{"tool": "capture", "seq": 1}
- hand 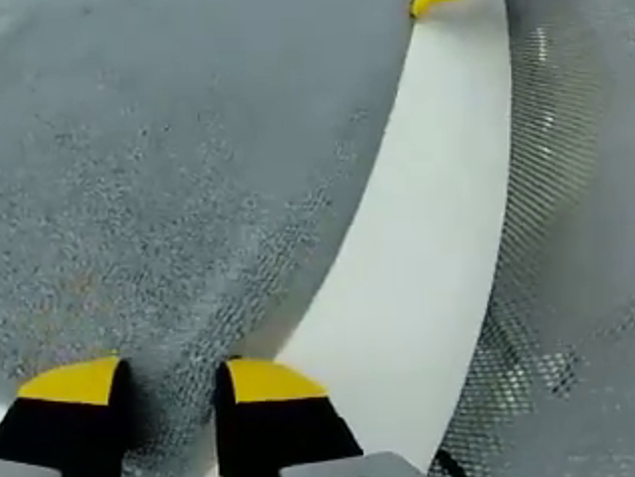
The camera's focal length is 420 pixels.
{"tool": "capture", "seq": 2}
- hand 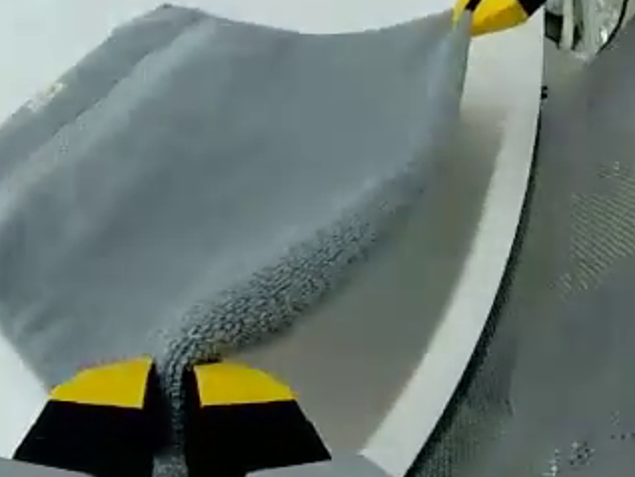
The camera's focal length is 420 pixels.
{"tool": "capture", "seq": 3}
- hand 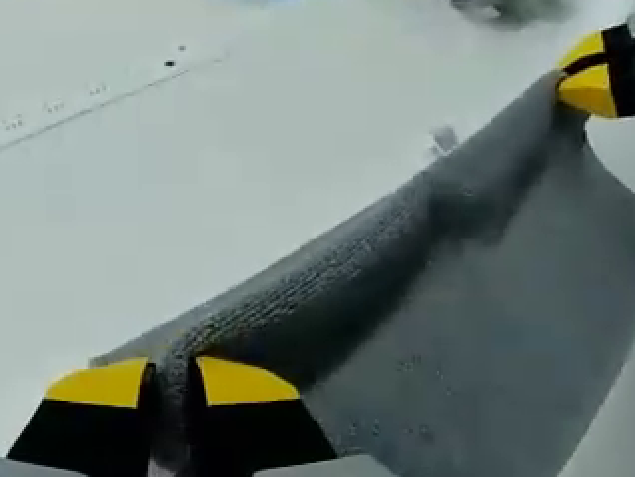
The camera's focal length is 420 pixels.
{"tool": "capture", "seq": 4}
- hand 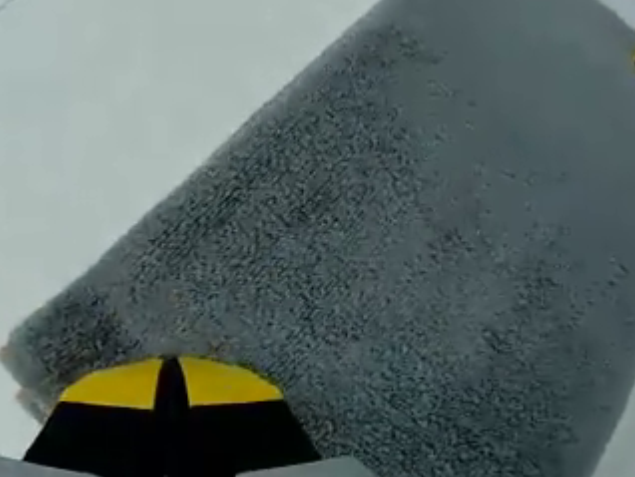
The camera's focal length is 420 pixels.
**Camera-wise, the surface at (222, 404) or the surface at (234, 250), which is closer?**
surface at (222, 404)

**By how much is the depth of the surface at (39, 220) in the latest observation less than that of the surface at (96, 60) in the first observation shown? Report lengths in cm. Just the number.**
2.7

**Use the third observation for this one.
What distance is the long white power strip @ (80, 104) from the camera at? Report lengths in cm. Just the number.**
31.0

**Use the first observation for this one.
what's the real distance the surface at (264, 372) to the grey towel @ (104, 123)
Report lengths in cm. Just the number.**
12.0

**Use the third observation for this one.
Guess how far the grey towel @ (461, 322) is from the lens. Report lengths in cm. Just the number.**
21.1

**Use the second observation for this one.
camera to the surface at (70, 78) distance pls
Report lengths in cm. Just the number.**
31.1

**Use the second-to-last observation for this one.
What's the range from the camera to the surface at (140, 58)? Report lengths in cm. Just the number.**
36.3

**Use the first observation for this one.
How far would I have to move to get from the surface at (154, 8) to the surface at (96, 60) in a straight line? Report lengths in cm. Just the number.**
5.0

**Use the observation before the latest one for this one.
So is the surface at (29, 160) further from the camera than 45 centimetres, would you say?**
Nope

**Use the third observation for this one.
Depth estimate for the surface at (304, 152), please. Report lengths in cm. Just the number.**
28.7

